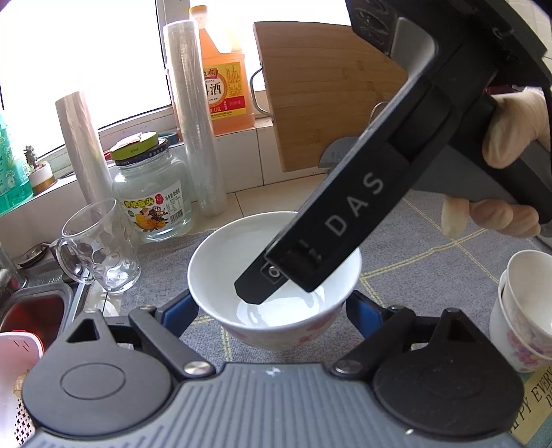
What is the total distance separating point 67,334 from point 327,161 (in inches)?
14.99

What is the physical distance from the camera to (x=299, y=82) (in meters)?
0.341

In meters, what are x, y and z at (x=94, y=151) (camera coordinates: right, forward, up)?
(-0.258, 0.294, 0.116)

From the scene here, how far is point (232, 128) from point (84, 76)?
38.3cm

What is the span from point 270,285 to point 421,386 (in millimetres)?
80

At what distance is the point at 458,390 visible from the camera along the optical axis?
0.131ft

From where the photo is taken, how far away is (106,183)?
1.043 feet

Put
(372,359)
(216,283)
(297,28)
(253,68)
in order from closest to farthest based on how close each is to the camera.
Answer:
(372,359) → (216,283) → (297,28) → (253,68)

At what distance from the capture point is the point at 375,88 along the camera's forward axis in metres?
0.377

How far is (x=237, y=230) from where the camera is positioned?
0.193 m

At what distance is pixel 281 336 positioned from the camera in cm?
11.7

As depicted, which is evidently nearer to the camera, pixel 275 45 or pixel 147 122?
pixel 275 45

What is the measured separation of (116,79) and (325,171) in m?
0.494

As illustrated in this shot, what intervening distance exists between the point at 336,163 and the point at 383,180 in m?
0.341

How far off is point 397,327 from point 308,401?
0.049 metres

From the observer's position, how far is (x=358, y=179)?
0.065 meters

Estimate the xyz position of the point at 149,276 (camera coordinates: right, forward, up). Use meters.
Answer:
(-0.151, 0.288, -0.055)

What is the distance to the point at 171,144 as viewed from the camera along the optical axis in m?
0.372

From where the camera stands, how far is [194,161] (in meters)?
0.352

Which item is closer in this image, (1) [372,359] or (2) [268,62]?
(1) [372,359]

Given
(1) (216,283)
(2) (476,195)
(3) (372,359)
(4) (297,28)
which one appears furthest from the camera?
(4) (297,28)

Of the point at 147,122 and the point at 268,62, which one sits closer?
the point at 268,62

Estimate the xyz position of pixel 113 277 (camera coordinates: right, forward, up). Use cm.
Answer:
(-18.8, 25.8, -5.4)
